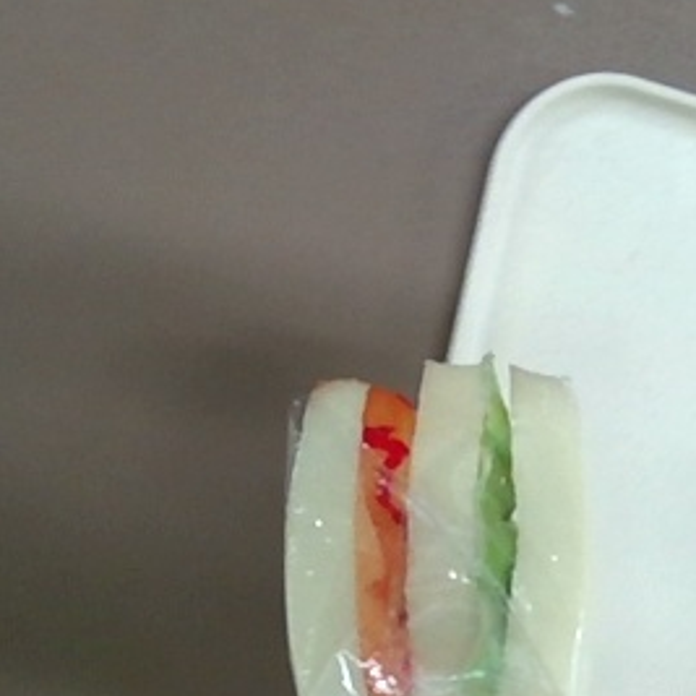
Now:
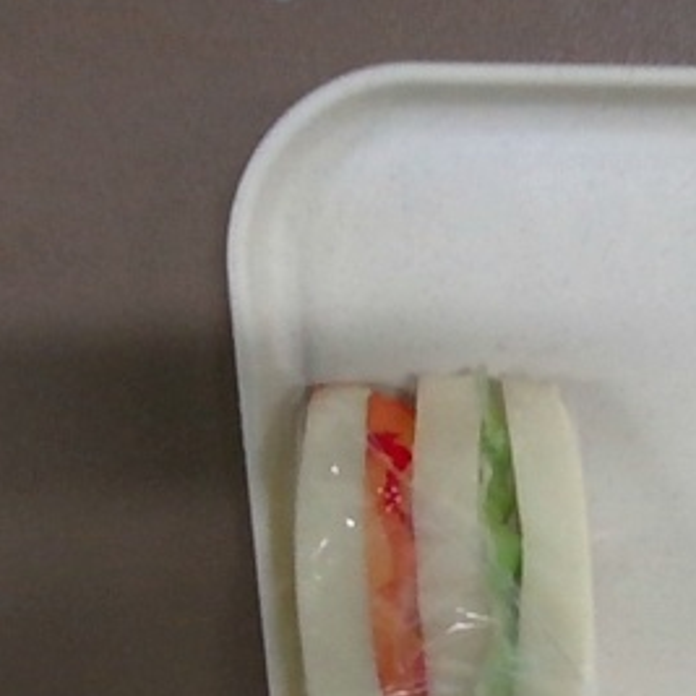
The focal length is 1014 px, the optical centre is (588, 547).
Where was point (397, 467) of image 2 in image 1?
moved
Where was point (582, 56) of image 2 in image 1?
out of view
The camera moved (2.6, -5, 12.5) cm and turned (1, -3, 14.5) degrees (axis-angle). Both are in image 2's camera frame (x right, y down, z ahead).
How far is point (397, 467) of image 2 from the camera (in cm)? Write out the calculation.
In image 1: it moved, so can't triangulate
Estimated depth: about 16.7 cm
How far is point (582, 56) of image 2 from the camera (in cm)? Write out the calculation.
In image 1: out of view, so can't triangulate
Estimated depth: about 19.8 cm
